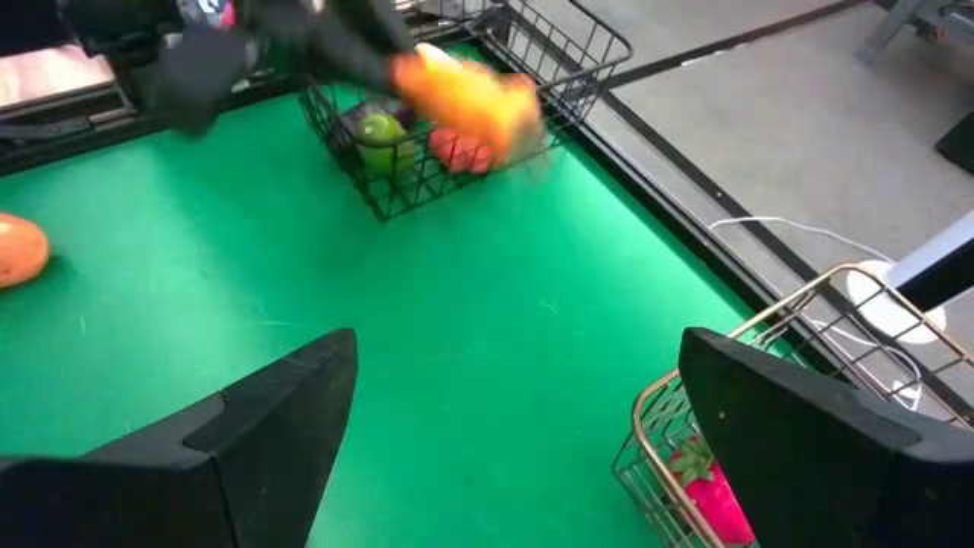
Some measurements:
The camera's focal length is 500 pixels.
Right now, the fruit at <25, 250> is 0.445 m from the gripper tips.
